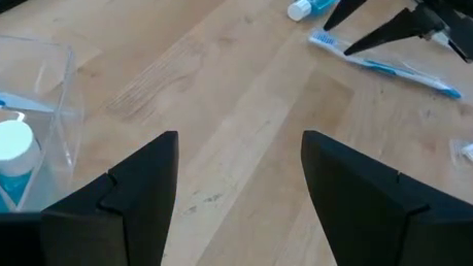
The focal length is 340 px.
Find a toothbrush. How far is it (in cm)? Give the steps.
Position in the image: (323, 39)
Edge pixels: (311, 36), (459, 98)
Size in pixels = √((459 - 311)² + (98 - 36)²) = 160 px
Physical size ≈ 18.1 cm
Distance from the camera = focal length · physical size / size in pixels = 340 · 18.1 / 160 = 38.5 cm
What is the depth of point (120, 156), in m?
0.268
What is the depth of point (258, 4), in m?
0.428
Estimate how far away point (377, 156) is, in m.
0.312
